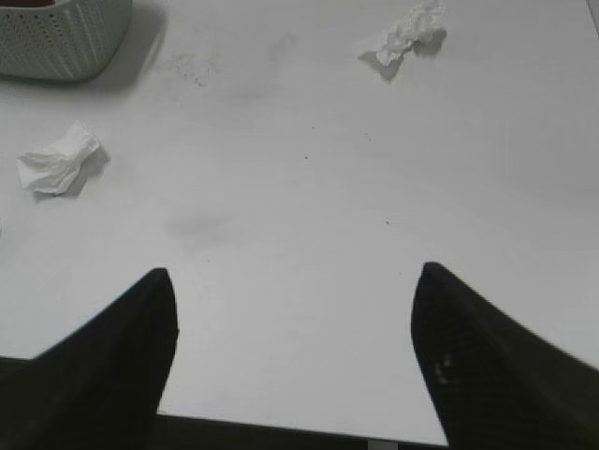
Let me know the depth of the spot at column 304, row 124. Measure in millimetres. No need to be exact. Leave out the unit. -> 410
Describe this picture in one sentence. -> A robot gripper's two dark fingers reach over a white table that holds crumpled white tissues and part of a grey basket.
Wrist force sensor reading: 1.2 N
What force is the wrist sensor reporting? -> The wrist sensor is reporting a force of 1.2 N.
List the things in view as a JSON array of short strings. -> ["white table", "grey basket", "crumpled white tissue", "crumpled white tissue", "dark gripper fingers"]
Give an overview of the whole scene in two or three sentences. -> The camera looks down at a mostly bare white tabletop with a few small dark specks on it. A grey basket with something reddish-brown inside is partly visible at the top left, and crumpled white tissues lie on the left and near the top right. Two dark, blurry gripper fingers come in from the bottom corners, with nothing held between them.
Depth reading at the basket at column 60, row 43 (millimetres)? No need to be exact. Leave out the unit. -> 388
